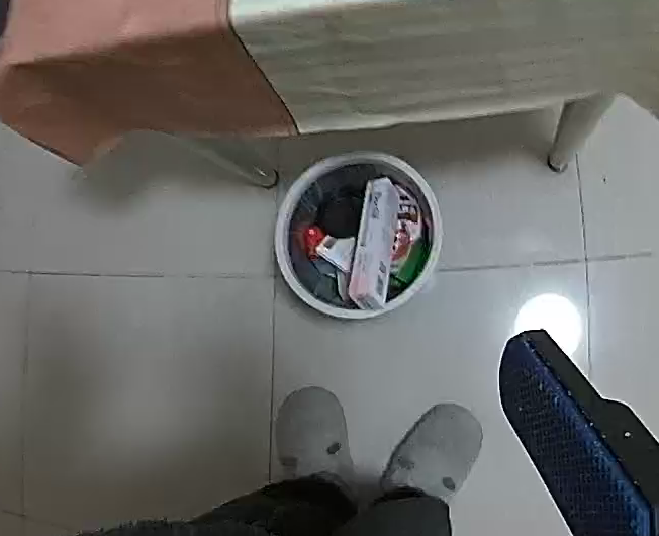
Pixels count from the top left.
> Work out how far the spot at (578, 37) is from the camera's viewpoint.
roughly 52.2 centimeters
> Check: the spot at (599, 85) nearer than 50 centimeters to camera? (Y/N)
N
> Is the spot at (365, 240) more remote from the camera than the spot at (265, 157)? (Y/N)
N
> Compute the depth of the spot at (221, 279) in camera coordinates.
roughly 122.5 centimeters
